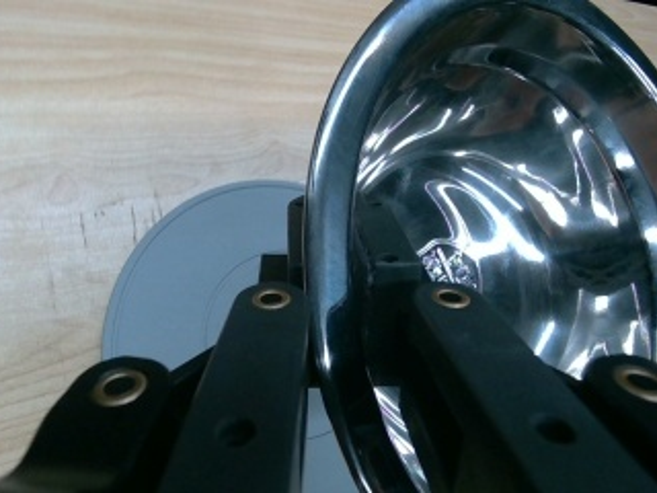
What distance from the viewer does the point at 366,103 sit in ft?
0.30

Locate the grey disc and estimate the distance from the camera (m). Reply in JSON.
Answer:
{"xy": [189, 278], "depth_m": 0.192}

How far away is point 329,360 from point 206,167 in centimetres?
16.0

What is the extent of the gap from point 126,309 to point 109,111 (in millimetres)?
97

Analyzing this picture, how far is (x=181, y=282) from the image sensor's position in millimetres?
190

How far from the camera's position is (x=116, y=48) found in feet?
0.72

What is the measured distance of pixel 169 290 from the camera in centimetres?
18.7

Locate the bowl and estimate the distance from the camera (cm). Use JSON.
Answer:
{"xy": [538, 194], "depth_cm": 16.9}

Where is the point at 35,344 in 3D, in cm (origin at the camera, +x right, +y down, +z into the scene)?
(-11.0, 3.7, 16.2)

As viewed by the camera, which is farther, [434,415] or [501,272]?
[501,272]

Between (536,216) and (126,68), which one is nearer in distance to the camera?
(536,216)

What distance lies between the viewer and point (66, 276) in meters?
0.17

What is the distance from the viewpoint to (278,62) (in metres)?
0.26

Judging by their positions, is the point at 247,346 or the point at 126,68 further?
the point at 126,68

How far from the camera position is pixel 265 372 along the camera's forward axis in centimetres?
6.1

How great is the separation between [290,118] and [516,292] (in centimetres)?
15.1

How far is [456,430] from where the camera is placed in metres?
0.06

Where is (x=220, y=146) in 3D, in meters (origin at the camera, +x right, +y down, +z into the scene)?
(-0.055, -0.051, 0.225)

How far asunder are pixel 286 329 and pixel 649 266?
0.486ft
